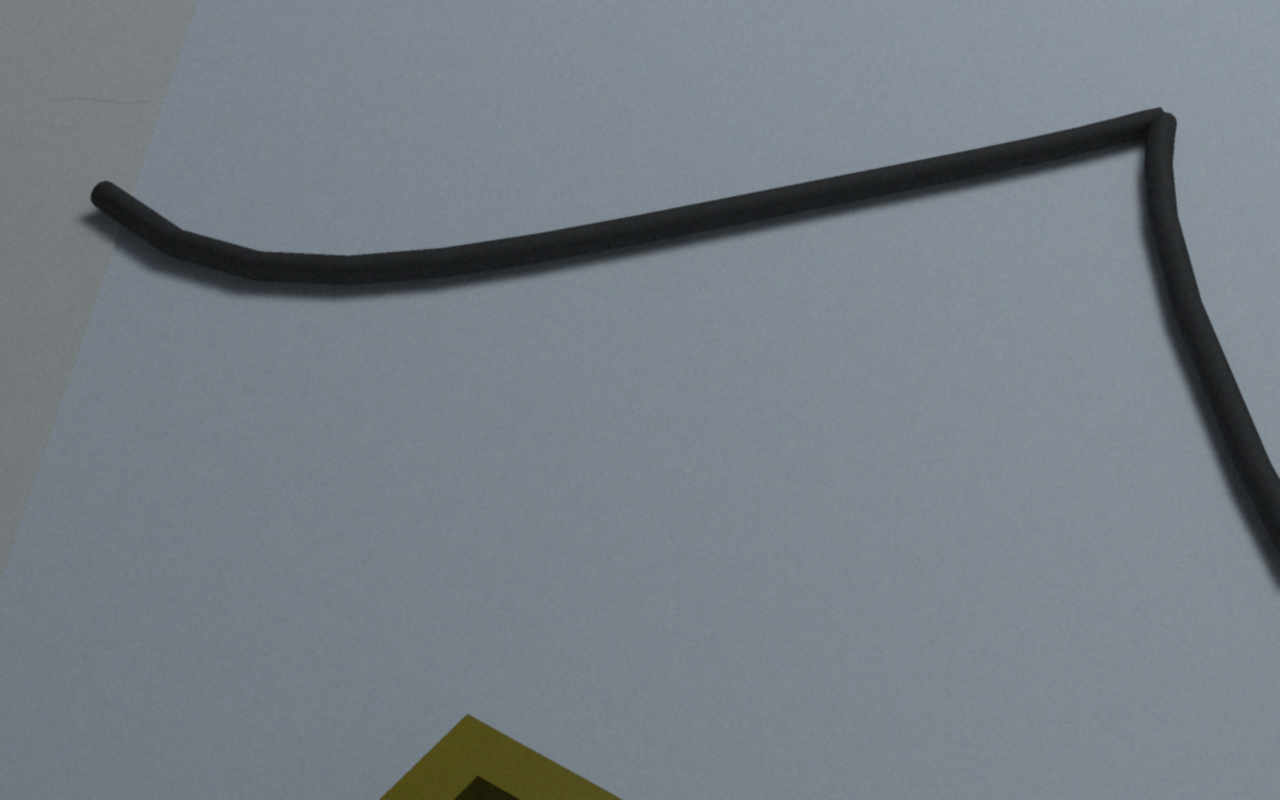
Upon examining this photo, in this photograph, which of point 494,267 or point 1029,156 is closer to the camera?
point 494,267

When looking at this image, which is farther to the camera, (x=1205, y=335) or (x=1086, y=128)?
(x=1086, y=128)

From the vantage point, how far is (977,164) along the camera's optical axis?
366 millimetres

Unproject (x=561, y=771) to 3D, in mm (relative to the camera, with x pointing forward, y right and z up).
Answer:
(239, -9, -43)

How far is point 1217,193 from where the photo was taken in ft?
1.21

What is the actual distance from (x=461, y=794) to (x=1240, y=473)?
133 mm

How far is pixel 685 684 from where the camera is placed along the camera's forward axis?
0.885 feet

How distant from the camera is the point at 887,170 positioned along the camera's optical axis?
36.1 cm

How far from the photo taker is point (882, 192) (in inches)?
14.21

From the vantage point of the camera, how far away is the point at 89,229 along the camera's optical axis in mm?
348

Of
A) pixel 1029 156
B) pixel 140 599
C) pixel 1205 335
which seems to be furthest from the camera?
pixel 1029 156

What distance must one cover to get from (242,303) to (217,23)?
95mm

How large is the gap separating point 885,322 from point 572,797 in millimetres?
124

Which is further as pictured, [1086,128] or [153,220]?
[1086,128]

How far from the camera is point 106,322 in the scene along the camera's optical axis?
328 millimetres

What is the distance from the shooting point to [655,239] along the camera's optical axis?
34.8 centimetres

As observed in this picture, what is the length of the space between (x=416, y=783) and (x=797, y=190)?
0.15m

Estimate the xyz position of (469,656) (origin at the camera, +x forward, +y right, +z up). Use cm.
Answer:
(27.3, -2.3, -3.4)

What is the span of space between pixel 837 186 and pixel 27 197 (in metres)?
0.14

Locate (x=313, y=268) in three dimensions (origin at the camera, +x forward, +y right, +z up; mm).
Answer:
(334, -53, 21)

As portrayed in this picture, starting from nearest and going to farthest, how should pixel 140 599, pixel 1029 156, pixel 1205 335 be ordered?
pixel 140 599 → pixel 1205 335 → pixel 1029 156

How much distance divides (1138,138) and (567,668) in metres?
0.17

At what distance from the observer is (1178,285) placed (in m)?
0.34
